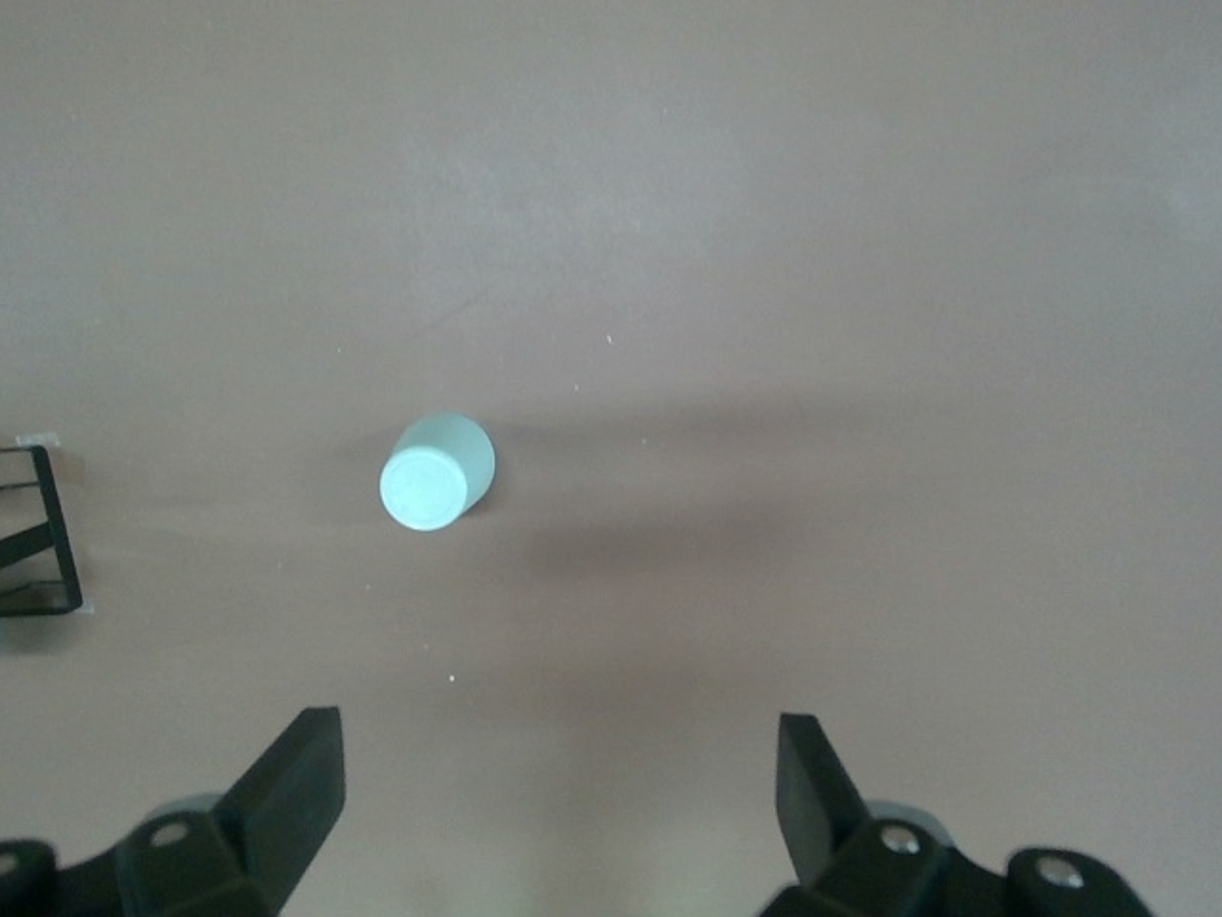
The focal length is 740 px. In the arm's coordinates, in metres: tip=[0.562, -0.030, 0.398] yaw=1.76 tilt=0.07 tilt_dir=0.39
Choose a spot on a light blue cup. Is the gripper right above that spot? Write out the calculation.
Light blue cup: pixel (440, 472)
Where the gripper would land: (588, 443)
Offset right in the image ≈ -0.094 m
Offset up in the image ≈ -0.004 m
Image right, in the arm's axes = (cos(yaw), sin(yaw)) = (cos(1.76), sin(1.76)) = (-0.188, 0.982)
Image up, in the arm's axes = (-sin(yaw), cos(yaw)) = (-0.982, -0.188)
Move = offset right × image right + offset up × image up = -0.094 × (-0.188, 0.982) + (-0.004) × (-0.982, -0.188) = (0.022, -0.092) m
New position = tip + move = (0.562, -0.030) + (0.022, -0.092) = (0.584, -0.122) m
Length of the move = √(0.022² + (-0.092)²) = 0.095 m
Lined up (within 0.02 m)? 0.095 ≥ 0.02, so no
